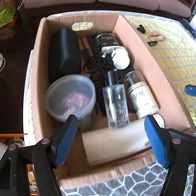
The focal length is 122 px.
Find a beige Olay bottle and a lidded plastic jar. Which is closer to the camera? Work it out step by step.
Beige Olay bottle: pixel (141, 97), depth ~ 22.7 cm
Lidded plastic jar: pixel (71, 97), depth ~ 17.9 cm
Depths: 17.9 < 22.7
Closer to the camera: lidded plastic jar
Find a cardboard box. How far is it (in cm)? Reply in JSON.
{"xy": [154, 69], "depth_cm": 22.9}
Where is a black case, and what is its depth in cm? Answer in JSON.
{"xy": [64, 53], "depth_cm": 22.3}
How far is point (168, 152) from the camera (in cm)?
6.6
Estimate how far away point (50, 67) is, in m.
0.235
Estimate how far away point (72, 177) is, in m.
0.104
